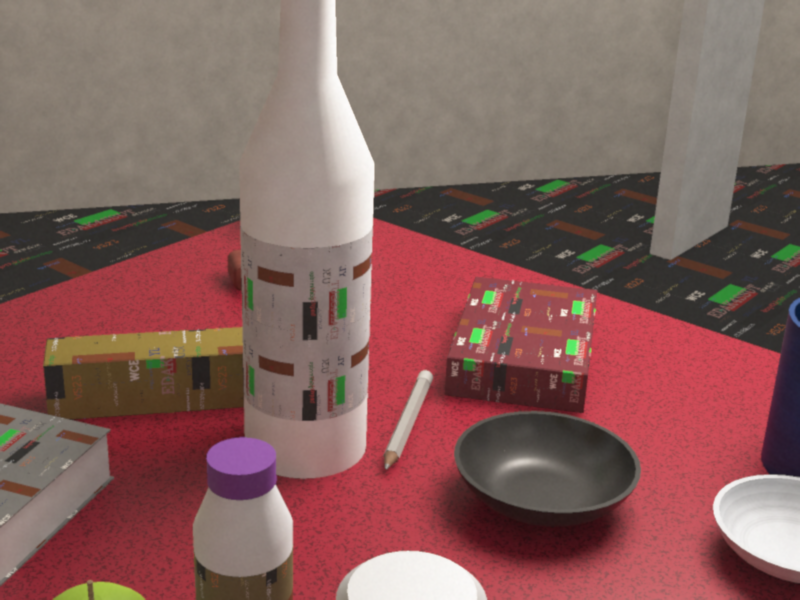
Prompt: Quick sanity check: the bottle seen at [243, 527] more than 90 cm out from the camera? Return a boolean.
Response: False

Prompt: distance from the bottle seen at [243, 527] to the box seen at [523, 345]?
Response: 34.9 cm.

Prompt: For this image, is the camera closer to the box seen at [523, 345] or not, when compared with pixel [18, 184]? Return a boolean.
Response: True

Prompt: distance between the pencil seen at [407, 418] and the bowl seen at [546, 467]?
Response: 9.6 cm.

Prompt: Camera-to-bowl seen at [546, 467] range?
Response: 72.4 cm.

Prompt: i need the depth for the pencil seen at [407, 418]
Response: 76.1 cm.

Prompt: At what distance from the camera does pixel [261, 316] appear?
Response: 67.4 cm.

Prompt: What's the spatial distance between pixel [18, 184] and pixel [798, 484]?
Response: 271.4 cm.

